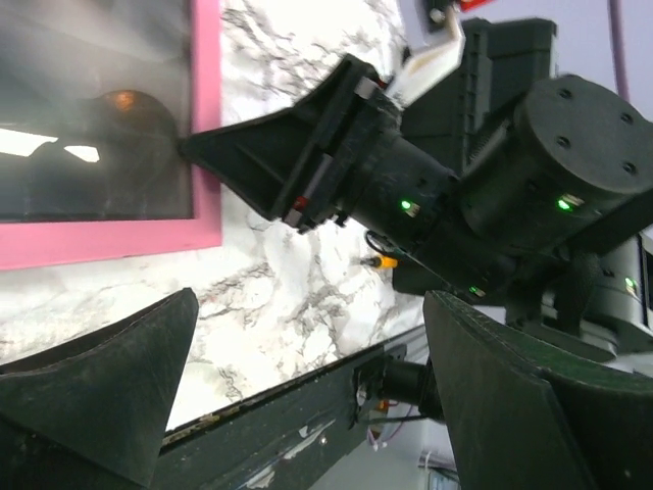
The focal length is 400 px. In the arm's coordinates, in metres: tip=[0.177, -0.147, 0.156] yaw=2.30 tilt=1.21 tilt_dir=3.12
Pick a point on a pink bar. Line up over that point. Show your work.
Pink bar: pixel (28, 244)
Going straight down, the gripper lands at: (86, 270)
Offset right in the picture ≈ -0.034 m
Offset up in the picture ≈ 0.018 m
Picture right, in the arm's axes = (cos(yaw), sin(yaw)) = (cos(2.30), sin(2.30)) = (-0.666, 0.746)
Picture up, in the arm's axes = (-sin(yaw), cos(yaw)) = (-0.746, -0.666)
Move = offset right · picture right + offset up · picture up = -0.034 · (-0.666, 0.746) + 0.018 · (-0.746, -0.666) = (0.009, -0.037) m
Goal = tip + move = (0.177, -0.147) + (0.009, -0.037) = (0.186, -0.184) m
Length of the move = √(0.009² + (-0.037)²) = 0.038 m
Already lined up (within 0.02 m)? 0.038 ≥ 0.02, so no
